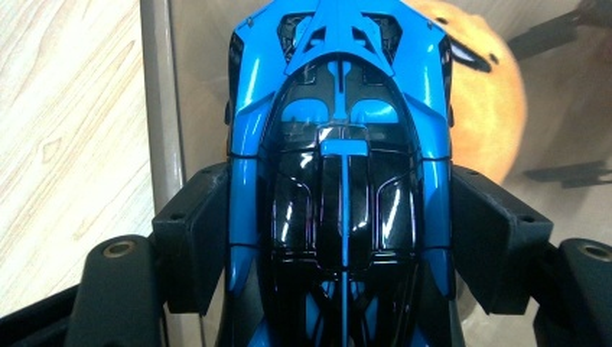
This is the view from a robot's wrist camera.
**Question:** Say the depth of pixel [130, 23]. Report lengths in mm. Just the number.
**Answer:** 243

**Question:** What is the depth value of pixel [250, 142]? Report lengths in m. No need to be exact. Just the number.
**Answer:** 0.08

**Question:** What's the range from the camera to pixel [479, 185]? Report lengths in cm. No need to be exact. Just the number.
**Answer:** 8

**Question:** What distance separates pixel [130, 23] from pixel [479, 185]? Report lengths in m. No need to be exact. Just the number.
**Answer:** 0.27

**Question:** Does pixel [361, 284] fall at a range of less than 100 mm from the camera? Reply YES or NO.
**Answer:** YES.

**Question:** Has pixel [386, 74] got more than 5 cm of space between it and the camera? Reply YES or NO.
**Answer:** YES.

